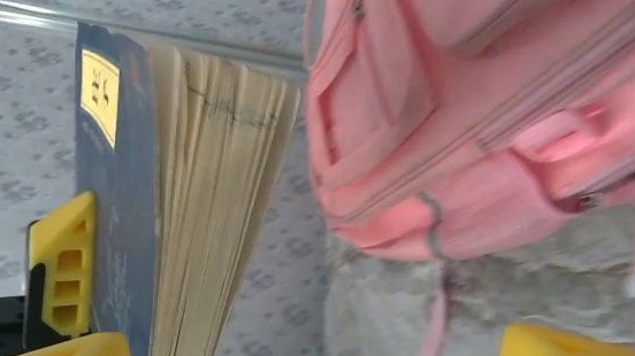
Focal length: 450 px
[request] With respect to the blue cover seen at (120,173), where is the pink strap seen at (437,329) in depth from the camera: closer or farther?
[reply] farther
[request] In the frame, are the gripper jaws left or right of the blue cover seen at (120,173)?
[reply] right
[request] Going by the photo, to move the pink strap seen at (437,329) to where the blue cover seen at (120,173) is, would you go right or left?
[reply] left
[request] Which direction in the image, down or up, should the blue cover seen at (120,173) be moved toward the pink strap seen at (437,329)?
[reply] down
